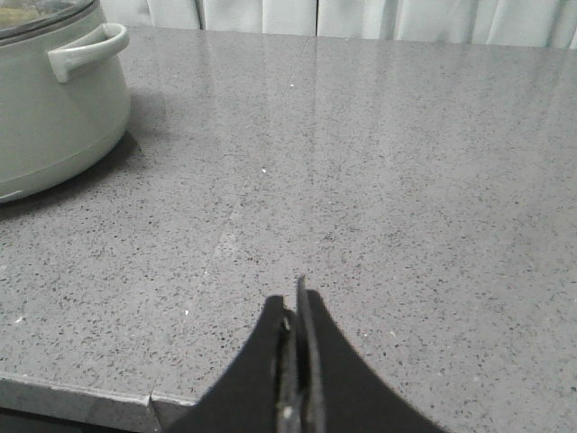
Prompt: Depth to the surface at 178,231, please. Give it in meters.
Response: It's roughly 0.354 meters from the lens.

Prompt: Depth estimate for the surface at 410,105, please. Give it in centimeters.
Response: About 53.1 centimeters.

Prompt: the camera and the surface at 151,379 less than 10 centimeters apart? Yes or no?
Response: No

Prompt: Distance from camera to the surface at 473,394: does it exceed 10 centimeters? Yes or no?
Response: Yes

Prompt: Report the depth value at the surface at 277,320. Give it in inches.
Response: It's about 3.8 inches away.

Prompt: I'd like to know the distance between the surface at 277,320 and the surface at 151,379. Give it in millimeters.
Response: Close to 189 millimeters.

